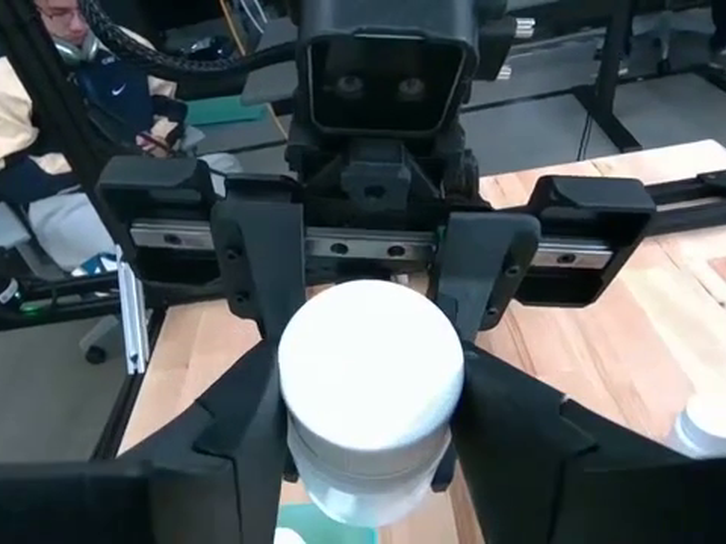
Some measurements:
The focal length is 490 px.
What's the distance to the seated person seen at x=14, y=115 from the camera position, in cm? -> 129.9 centimetres
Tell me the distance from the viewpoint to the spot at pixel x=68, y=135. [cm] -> 46.9 centimetres
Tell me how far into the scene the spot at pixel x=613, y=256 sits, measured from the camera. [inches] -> 7.0 inches
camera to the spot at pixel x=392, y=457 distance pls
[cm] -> 8.7 centimetres
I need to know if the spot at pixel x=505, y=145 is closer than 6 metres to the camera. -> Yes
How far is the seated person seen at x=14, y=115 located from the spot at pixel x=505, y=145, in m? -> 2.032 metres
